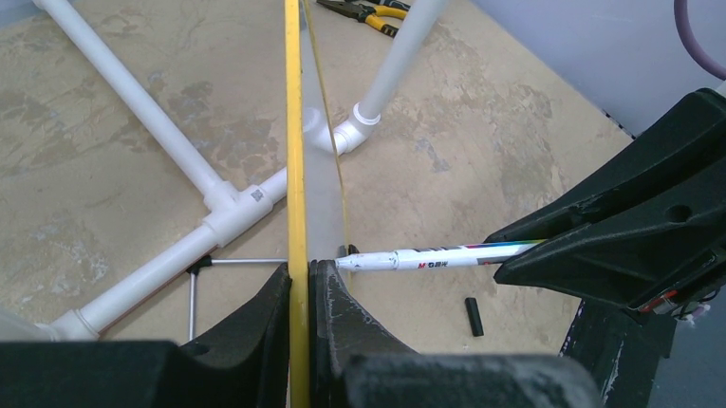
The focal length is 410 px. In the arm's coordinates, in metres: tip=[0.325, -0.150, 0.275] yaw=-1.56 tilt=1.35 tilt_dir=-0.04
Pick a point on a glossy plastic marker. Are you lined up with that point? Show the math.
Glossy plastic marker: at (488, 253)
Spot straight below the gripper: (308, 267)
Offset right in the picture ≈ 0.094 m
Offset up in the picture ≈ 0.023 m
Picture right, in the arm's axes = (cos(yaw), sin(yaw)) = (cos(-1.56), sin(-1.56)) = (0.011, -1.000)
Picture up, in the arm's axes = (-sin(yaw), cos(yaw)) = (1.000, 0.011)
Move = offset right * picture right + offset up * picture up = 0.094 * (0.011, -1.000) + 0.023 * (1.000, 0.011) = (0.024, -0.094) m
Target = tip + move = (0.325, -0.150) + (0.024, -0.094) = (0.349, -0.244) m
Distance to move = sqrt(0.024^2 + (-0.094)^2) = 0.097 m
Lined up (within 0.02 m)? 0.097 >= 0.02, so no
